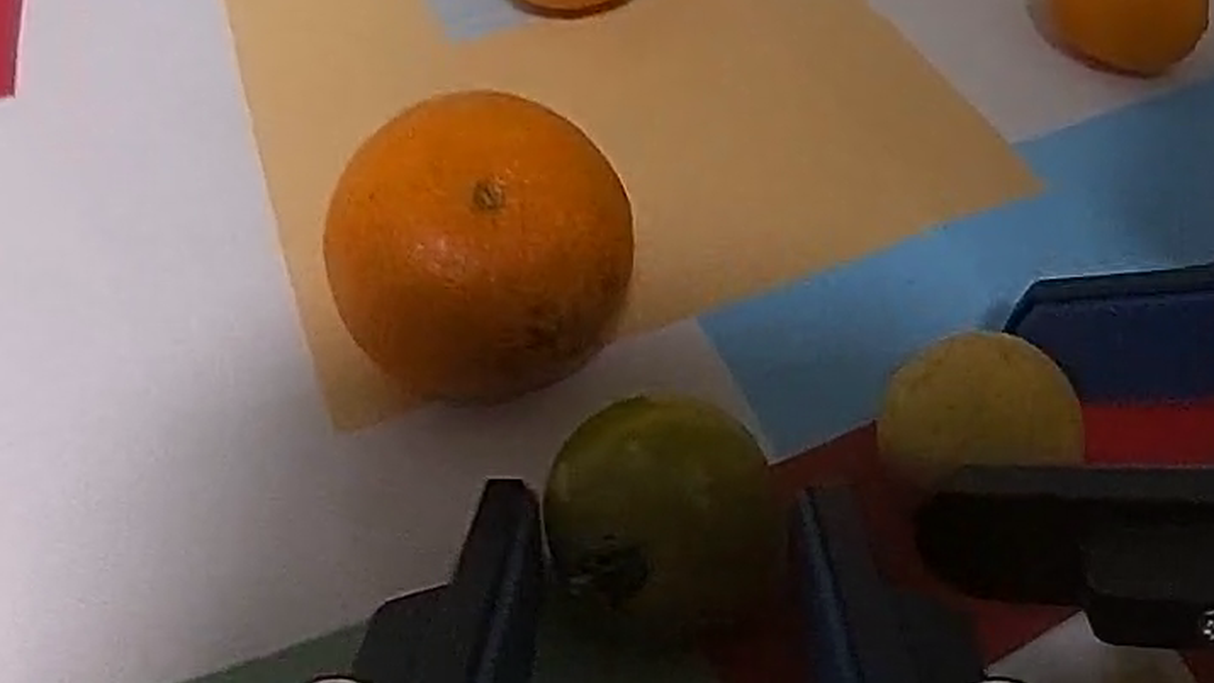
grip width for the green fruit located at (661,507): 0.027 m.
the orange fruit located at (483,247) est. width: 0.040 m.
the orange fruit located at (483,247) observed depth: 0.124 m.
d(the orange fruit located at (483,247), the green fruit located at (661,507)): 0.038 m.
